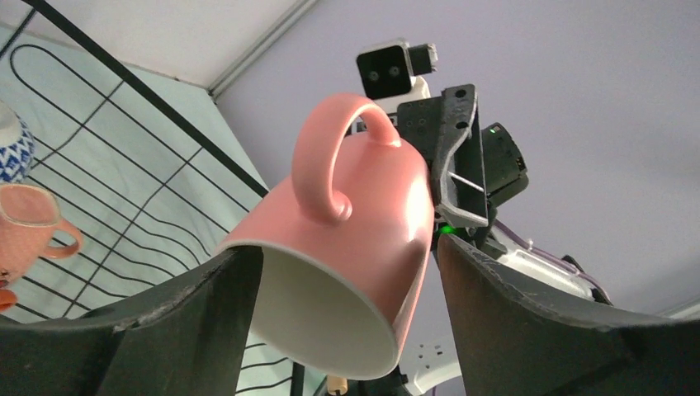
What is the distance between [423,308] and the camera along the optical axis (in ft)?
2.85

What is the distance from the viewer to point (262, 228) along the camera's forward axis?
11.8 cm

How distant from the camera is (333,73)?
87.5 centimetres

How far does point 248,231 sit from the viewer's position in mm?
121

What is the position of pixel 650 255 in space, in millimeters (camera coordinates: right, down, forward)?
(612, 116, 720)

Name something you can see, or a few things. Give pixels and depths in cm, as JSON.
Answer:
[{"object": "small orange cup", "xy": [29, 227], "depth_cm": 27.3}, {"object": "blue patterned bowl", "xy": [12, 148], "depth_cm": 34.4}]

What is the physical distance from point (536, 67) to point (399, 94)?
604 mm

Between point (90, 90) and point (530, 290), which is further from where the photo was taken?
point (90, 90)

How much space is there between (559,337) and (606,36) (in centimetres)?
87.6

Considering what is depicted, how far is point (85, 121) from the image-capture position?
0.51 m

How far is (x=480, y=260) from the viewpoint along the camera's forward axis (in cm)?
10.8

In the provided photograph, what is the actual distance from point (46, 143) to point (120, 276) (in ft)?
0.63

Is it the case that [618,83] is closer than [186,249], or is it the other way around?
[186,249]

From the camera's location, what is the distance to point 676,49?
0.68 meters

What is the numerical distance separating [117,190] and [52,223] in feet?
0.72

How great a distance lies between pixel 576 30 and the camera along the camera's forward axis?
721 mm

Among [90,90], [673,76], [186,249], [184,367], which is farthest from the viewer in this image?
[673,76]

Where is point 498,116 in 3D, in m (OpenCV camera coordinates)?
(0.320, -0.181, 0.777)
